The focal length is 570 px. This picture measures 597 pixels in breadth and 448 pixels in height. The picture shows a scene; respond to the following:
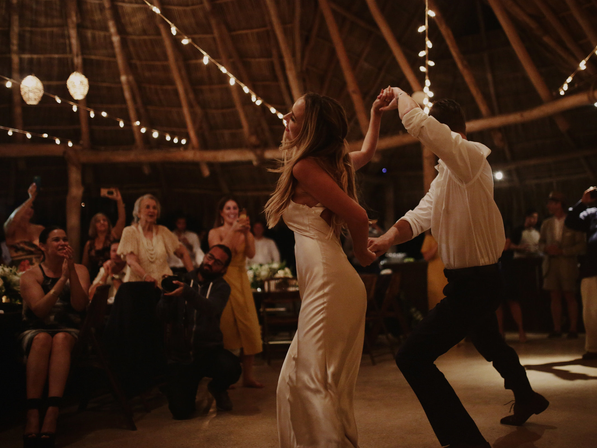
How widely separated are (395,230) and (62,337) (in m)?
2.00

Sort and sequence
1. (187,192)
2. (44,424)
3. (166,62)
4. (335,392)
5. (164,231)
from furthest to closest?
(187,192) > (166,62) > (164,231) > (44,424) > (335,392)

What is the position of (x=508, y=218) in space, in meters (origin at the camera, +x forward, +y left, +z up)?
(12.34, -4.60, 0.13)

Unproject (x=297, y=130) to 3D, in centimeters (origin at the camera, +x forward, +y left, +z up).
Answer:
(221, 0, 36)

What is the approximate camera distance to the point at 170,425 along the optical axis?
3411mm

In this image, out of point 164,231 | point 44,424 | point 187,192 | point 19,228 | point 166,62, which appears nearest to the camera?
point 44,424

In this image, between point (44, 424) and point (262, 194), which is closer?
point (44, 424)

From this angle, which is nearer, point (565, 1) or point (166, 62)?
point (565, 1)

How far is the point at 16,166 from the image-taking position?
11314mm

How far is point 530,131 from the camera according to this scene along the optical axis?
1165cm

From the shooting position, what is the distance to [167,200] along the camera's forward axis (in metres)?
12.1

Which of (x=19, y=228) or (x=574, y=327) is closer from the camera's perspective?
(x=19, y=228)

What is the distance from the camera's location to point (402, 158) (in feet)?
43.2

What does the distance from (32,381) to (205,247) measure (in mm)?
5018

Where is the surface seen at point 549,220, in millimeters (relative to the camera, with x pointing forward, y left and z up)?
(7059, -3146, 46)

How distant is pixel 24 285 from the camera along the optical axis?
3419 millimetres

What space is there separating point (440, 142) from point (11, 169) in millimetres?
10962

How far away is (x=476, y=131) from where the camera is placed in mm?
8662

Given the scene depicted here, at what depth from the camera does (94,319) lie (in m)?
3.45

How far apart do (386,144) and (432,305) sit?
3947 mm

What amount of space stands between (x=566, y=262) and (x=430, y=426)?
452cm

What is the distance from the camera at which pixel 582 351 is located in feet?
18.6

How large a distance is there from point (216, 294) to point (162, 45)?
261 inches
